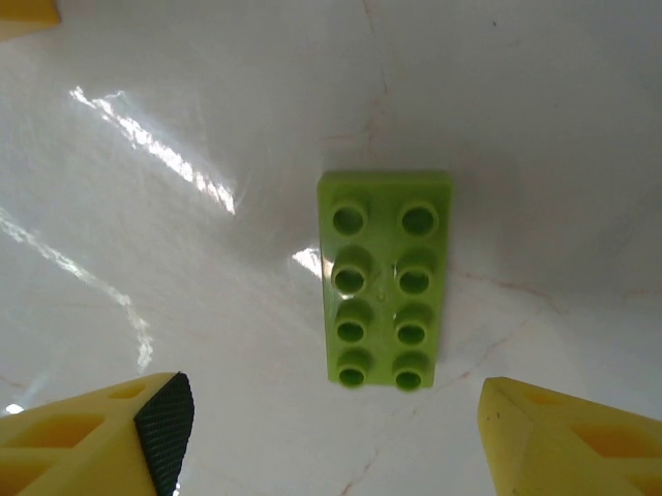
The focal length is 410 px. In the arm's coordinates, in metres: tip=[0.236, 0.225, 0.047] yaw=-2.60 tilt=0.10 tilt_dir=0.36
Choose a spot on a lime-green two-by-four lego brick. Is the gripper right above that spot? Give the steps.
Lime-green two-by-four lego brick: at (386, 279)
Going straight down, the gripper lands at: (342, 334)
Offset right in the picture ≈ 0.011 m
Offset up in the picture ≈ 0.017 m
Picture right, in the arm's axes = (cos(yaw), sin(yaw)) = (cos(-2.60), sin(-2.60)) = (-0.857, -0.516)
Picture up, in the arm's axes = (-sin(yaw), cos(yaw)) = (0.516, -0.857)
Move = offset right · picture right + offset up · picture up = 0.011 · (-0.857, -0.516) + 0.017 · (0.516, -0.857) = (-0.001, -0.020) m
Goal = tip + move = (0.236, 0.225) + (-0.001, -0.020) = (0.235, 0.205) m
Distance to move = √((-0.001)² + (-0.020)²) = 0.02002 m
Lined up (within 0.02 m)? 0.02002 ≥ 0.02, so no
